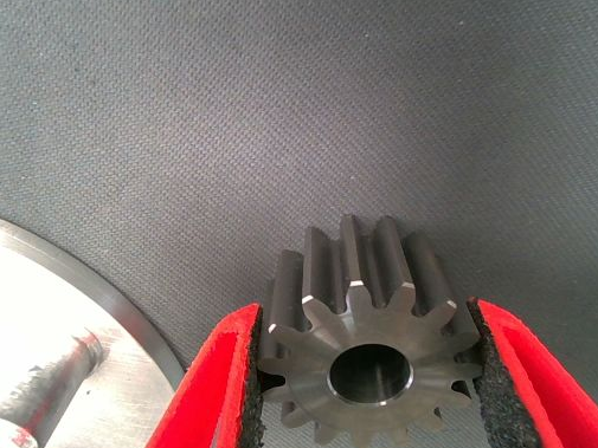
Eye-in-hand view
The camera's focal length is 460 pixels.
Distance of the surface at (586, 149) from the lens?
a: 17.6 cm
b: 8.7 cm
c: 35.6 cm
b

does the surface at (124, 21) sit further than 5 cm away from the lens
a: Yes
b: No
a

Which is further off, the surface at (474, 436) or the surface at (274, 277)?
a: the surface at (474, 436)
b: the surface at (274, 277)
a

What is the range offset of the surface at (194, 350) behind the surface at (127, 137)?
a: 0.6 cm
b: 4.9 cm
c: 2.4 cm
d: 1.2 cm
c

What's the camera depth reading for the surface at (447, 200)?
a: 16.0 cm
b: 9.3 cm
b

